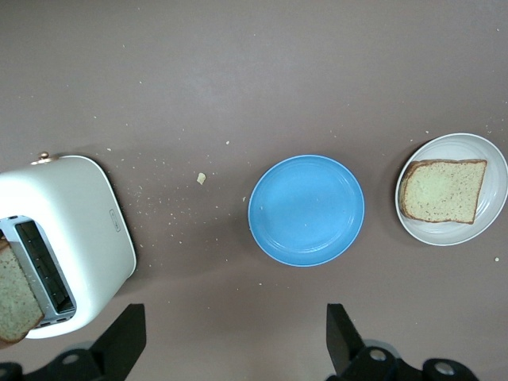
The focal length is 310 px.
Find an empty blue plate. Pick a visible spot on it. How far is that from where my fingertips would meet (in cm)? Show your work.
Where the fingertips would meet: pixel (237, 310), depth ≈ 16.4 cm
Empty blue plate: pixel (306, 209), depth ≈ 53.9 cm
Ahead = object depth - fingertip depth = 53.9 - 16.4 = 37.5 cm
Right of the fingertips ≈ 9.8 cm
Down from the fingertips ≈ -3.4 cm
Distance = sqrt(ahead^2 + right^2 + down^2) = sqrt(37.5^2 + 9.8^2 + (-3.4)^2) = 38.9 cm
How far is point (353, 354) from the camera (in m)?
0.11
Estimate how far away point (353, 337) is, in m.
0.12
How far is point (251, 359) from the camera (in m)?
0.62
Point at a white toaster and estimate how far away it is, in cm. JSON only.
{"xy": [71, 214], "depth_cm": 39.1}
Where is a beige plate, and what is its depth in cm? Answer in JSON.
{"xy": [492, 159], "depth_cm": 51.6}
